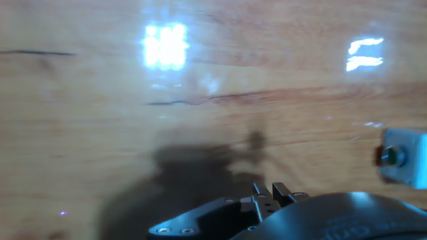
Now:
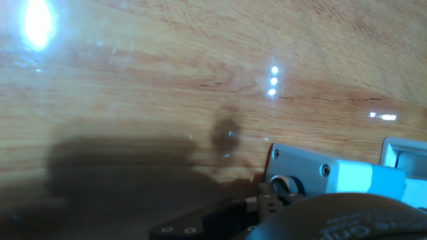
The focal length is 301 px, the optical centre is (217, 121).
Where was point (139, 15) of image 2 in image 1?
[311, 70]
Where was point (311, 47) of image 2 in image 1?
[407, 62]
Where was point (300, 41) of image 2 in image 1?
[399, 61]
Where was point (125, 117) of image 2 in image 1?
[309, 118]
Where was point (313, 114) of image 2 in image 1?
[413, 102]
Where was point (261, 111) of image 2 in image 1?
[379, 105]
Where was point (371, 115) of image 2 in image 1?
out of view
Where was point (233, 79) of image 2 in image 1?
[360, 90]
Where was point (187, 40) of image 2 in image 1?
[334, 76]
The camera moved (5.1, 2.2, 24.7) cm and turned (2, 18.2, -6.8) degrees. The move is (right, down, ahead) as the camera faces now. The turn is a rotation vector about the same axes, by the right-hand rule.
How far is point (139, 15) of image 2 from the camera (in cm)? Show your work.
Same point in image 1: (311, 70)
Lens distortion: small
With the camera's turn undone = (311, 70) rotated by (-2, -18.2, 6.8) degrees = (217, 88)
Disparity in x = 217 - 139 = 78 px
Pixels from centre = 217 - 217 = 0 px
Depth = (focal length * move right - pixels from centre * move ahead) / disparity = (301 * 5.1 - 0 * 24.7) / 78 = (1535.1 - 0) / 78 = 1535.1 / 78 = 19.7 cm
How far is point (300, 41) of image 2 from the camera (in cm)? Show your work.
Same point in image 1: (399, 61)
Lens distortion: small
With the camera's turn undone = (399, 61) rotated by (-2, -18.2, 6.8) degrees = (290, 93)
Disparity in y = 93 - 41 = 52 px
Pixels from centre = 93 - 121 = -28 px
Depth = (focal length * move down - pixels from centre * move ahead) / disparity = (301 * 2.2 - (-28) * 24.7) / 52 = (662.2 - (-691.6)) / 52 = 1353.8 / 52 = 26.0 cm
